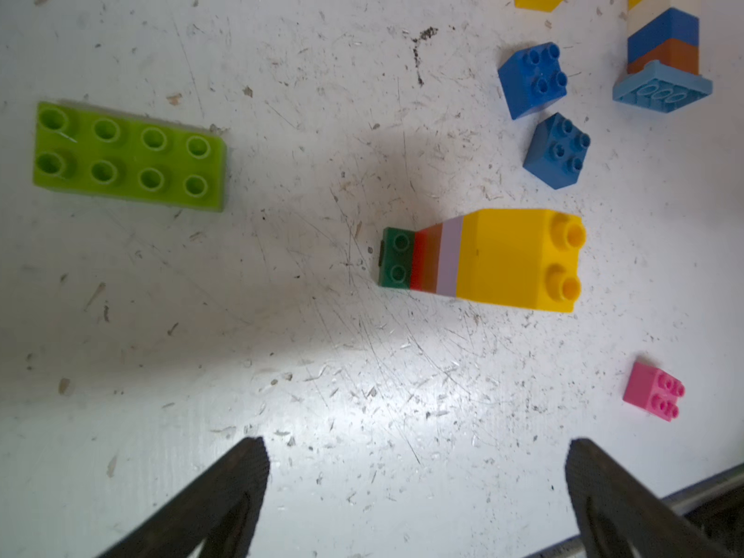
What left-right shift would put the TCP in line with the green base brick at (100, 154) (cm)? 13.2 centimetres left
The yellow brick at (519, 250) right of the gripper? Yes
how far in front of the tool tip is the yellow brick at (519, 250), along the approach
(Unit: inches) 1.4 inches
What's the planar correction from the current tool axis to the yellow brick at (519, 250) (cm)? 3.4 centimetres right, 4.9 centimetres up
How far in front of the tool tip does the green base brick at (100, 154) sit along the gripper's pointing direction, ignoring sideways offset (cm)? 7.6 centimetres
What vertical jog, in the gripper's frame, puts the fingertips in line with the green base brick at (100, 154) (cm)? 7.4 centimetres up
